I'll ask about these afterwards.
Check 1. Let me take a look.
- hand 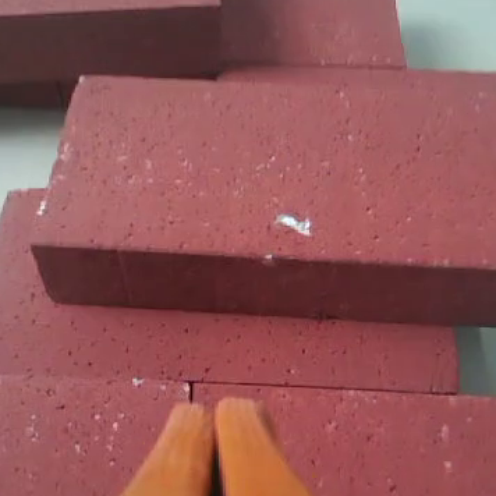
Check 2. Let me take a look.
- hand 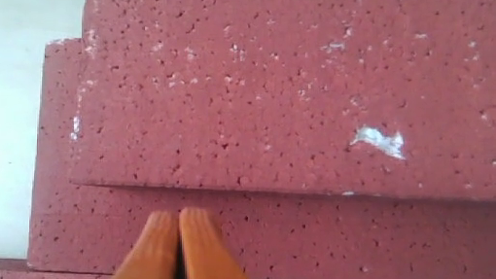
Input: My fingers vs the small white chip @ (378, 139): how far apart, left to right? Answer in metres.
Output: right: 0.071 m
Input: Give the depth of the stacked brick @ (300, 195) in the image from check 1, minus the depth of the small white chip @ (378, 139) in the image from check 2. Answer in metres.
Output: 0.146 m
